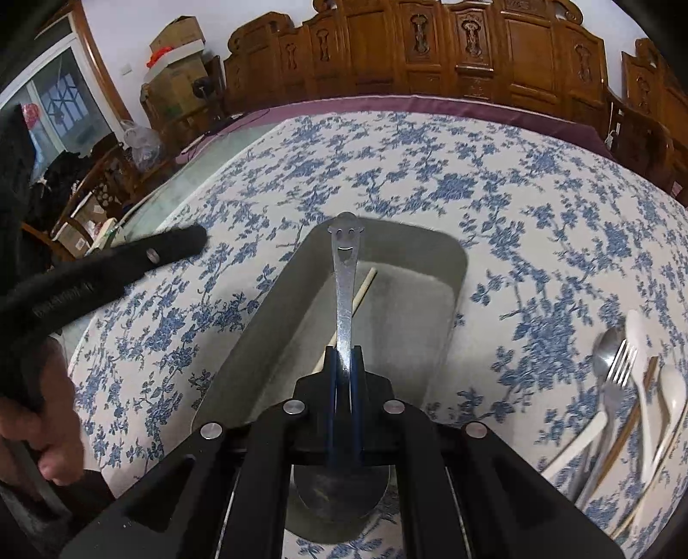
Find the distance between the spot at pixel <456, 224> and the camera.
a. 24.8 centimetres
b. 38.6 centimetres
a.

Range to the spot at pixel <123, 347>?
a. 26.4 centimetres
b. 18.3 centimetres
a.

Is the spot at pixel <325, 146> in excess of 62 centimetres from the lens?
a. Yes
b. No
b.

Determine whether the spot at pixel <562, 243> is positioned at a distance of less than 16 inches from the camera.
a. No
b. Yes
b.

